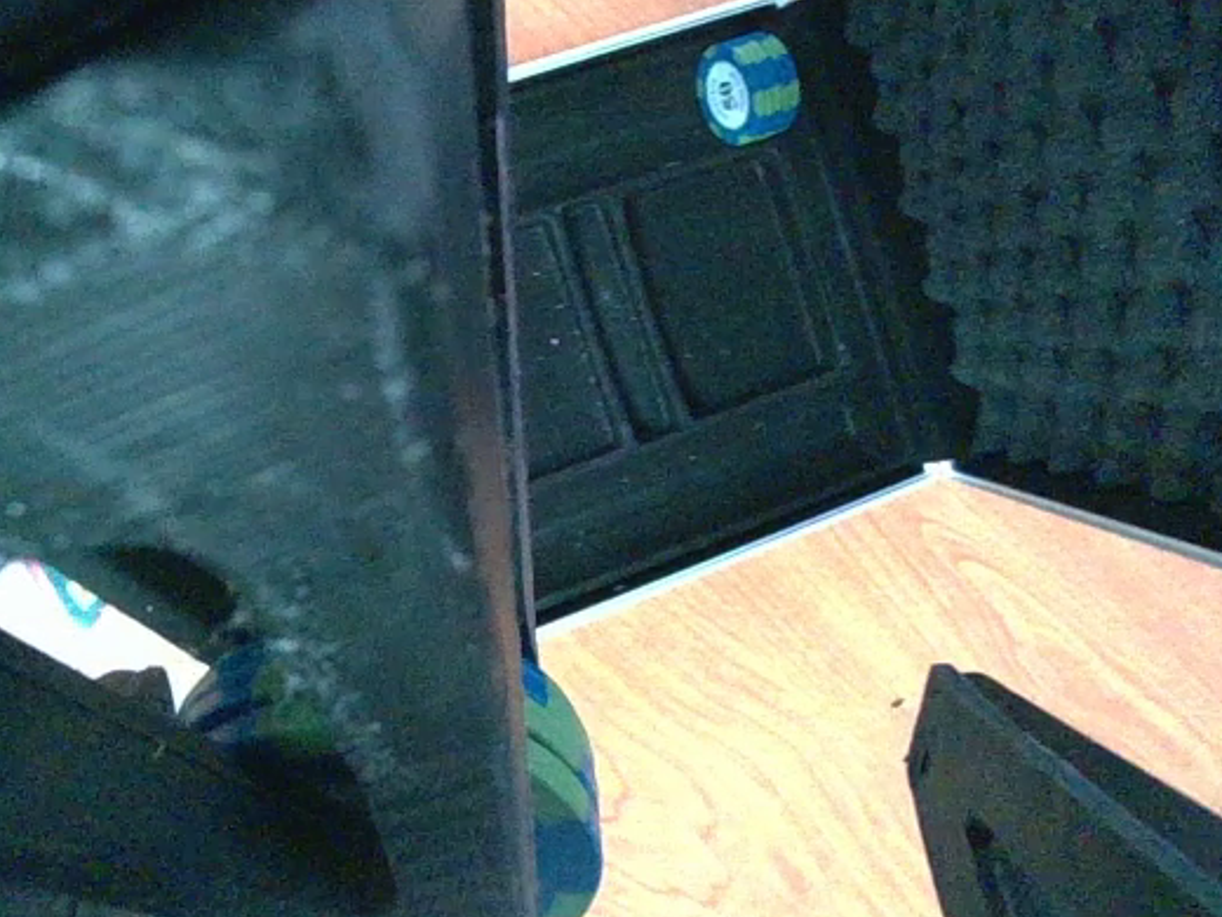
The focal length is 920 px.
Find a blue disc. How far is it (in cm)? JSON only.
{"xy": [746, 81], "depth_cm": 34.9}
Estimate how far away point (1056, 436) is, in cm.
30.0
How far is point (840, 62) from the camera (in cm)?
35.0
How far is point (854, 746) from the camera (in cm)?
40.5
